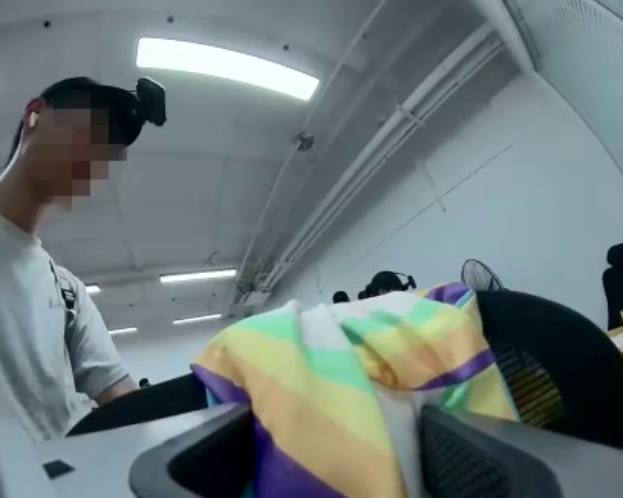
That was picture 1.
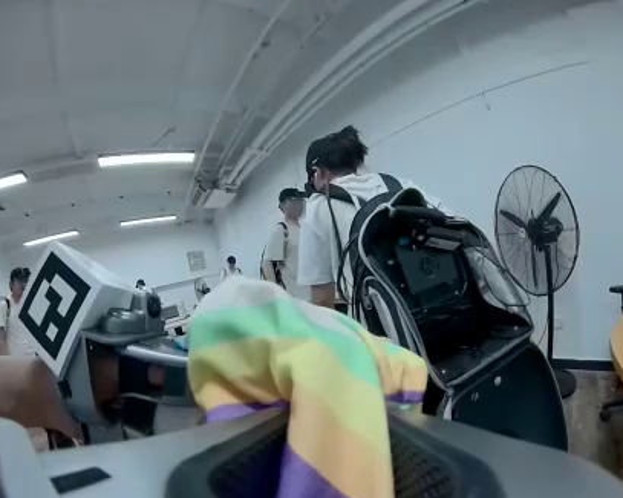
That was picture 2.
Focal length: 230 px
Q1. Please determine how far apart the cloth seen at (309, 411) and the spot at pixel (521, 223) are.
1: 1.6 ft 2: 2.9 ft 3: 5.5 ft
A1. 3

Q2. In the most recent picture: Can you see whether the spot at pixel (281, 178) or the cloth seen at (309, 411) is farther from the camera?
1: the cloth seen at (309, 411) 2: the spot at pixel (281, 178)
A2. 2

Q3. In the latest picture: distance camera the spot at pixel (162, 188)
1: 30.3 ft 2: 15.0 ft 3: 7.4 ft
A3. 2

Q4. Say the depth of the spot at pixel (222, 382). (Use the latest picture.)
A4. 0.3 ft

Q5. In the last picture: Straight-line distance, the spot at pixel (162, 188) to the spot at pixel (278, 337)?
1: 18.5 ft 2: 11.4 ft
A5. 1

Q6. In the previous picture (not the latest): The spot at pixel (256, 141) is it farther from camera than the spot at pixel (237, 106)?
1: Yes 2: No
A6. 1

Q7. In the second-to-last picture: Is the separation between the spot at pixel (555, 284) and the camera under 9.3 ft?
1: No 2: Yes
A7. 2

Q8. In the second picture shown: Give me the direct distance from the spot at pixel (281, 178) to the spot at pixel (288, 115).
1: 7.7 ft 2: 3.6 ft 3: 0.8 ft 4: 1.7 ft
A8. 2

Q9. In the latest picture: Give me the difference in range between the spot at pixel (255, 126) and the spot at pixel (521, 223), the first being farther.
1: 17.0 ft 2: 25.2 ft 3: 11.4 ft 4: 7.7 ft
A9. 4

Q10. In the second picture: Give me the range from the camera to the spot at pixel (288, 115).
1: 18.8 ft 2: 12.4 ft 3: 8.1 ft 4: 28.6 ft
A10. 3

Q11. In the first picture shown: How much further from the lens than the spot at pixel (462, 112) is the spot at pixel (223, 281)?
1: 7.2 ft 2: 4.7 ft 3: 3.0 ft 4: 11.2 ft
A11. 4

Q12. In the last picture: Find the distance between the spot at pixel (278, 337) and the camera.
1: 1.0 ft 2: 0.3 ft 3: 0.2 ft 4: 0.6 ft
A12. 2

